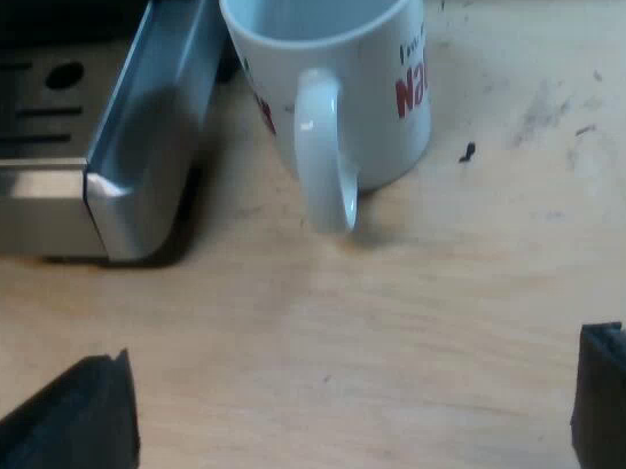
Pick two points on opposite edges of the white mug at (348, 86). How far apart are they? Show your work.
True size ≈ 7.7 cm
Edges: (254, 93), (427, 82)
Apparent size = √((427 - 254)² + (93 - 82)²) = 173 px
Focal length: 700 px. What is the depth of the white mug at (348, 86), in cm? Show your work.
Distance from the camera = focal length × true size / apparent size = 700 × 7.7 / 173 = 31.2 cm
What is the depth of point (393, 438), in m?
0.269
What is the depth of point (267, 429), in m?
0.280
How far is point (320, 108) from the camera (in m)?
0.262
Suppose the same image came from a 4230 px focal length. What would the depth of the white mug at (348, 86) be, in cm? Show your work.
Distance from the camera = focal length × true size / apparent size = 4230 × 7.7 / 173 = 188.3 cm
